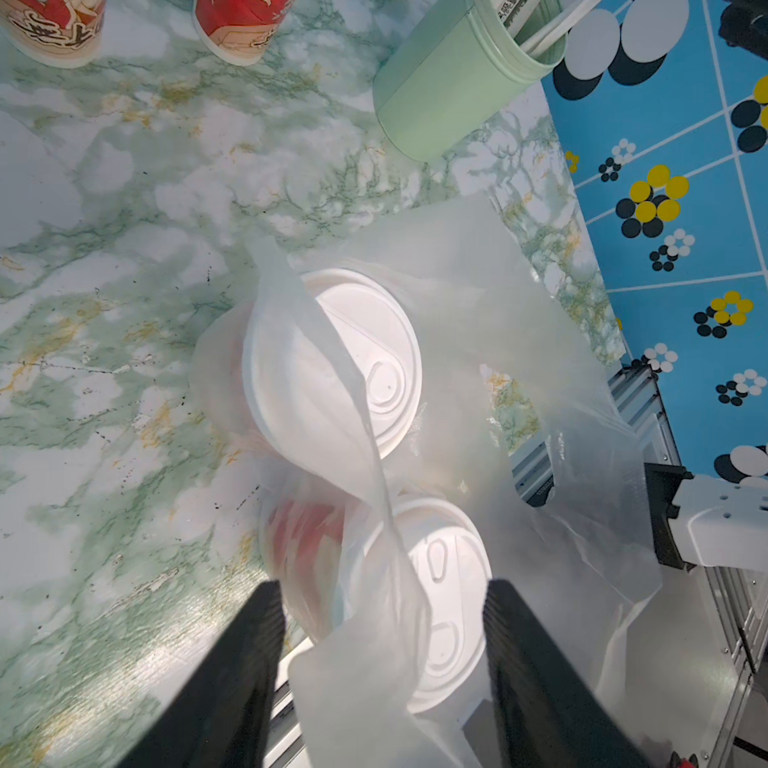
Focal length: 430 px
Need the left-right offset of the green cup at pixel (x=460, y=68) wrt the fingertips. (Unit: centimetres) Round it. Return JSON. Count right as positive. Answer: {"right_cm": 7}
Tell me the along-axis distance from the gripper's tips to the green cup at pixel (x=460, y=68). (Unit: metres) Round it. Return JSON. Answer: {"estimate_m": 0.39}
